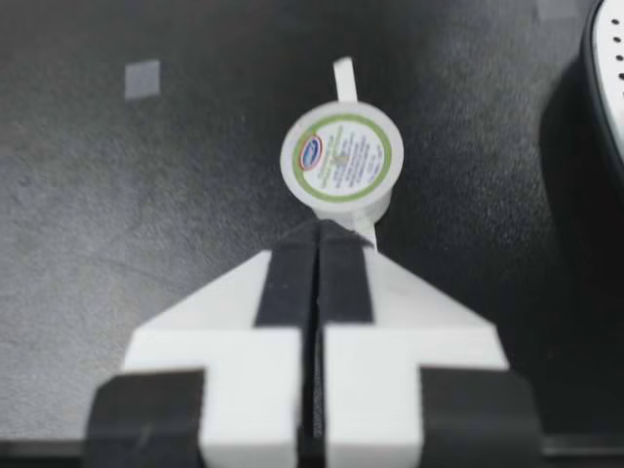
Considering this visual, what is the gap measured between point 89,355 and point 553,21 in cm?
27.1

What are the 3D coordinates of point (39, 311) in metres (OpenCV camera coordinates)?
(-0.127, 0.032, 0.291)

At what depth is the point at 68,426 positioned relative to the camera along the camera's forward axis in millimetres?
270

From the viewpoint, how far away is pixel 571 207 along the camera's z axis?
10.61 inches

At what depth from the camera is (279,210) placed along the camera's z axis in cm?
29.0

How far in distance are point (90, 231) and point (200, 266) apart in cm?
6.0

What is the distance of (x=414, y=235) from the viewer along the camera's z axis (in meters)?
0.28

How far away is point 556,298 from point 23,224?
252mm

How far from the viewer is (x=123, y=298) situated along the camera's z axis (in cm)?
28.7

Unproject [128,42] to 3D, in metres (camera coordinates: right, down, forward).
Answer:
(-0.099, -0.110, 0.339)

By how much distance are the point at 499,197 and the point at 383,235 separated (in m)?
0.05

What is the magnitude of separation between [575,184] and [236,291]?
0.23 m

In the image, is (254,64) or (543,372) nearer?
(543,372)

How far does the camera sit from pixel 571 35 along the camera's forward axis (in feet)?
0.98

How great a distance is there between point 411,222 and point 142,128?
14.6 cm

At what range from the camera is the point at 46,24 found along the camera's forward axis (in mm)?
353

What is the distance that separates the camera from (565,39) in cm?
29.8

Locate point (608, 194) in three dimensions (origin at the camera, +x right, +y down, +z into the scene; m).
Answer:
(0.130, -0.021, 0.269)

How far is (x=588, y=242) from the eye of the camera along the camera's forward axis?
263mm

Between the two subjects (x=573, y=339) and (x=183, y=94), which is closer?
(x=573, y=339)
